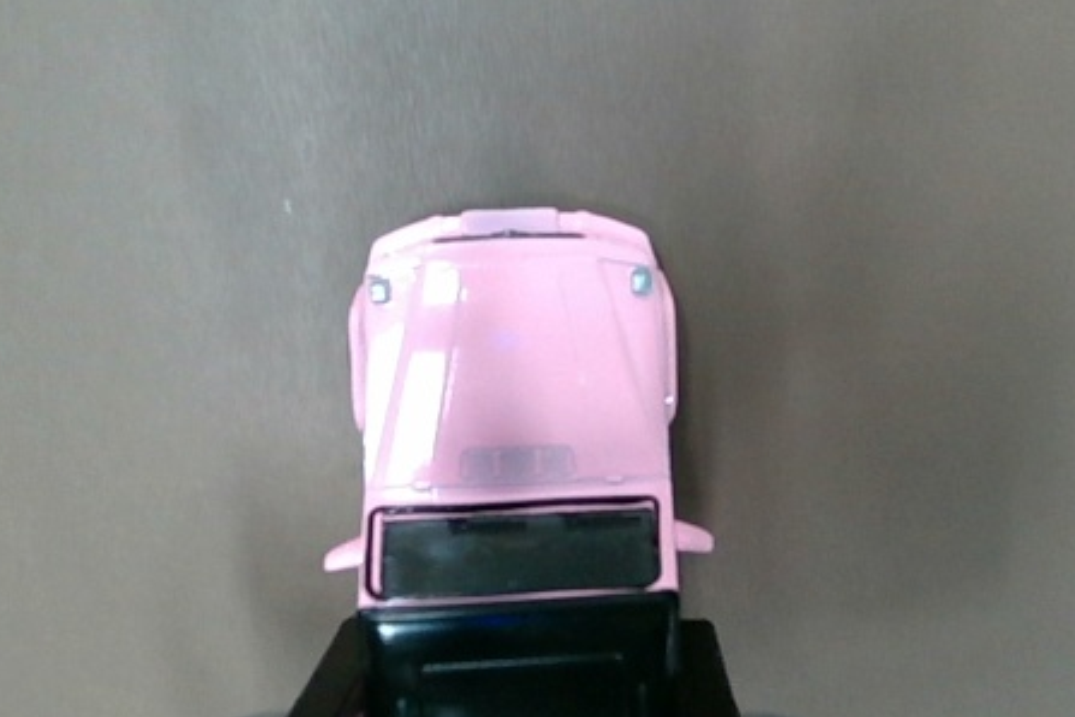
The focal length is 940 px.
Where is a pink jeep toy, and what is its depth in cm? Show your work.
Location: (515, 369)
Edges: (500, 209), (520, 598)
Size in the image = sqrt((520 - 500)^2 + (598 - 209)^2) = 390 px
Physical size ≈ 6.0 cm
Distance = focal length * physical size / size in the image = 940 * 6.0 / 390 = 14.5 cm
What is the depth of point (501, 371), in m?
0.14
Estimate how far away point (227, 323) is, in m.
0.17
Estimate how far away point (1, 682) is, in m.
0.17
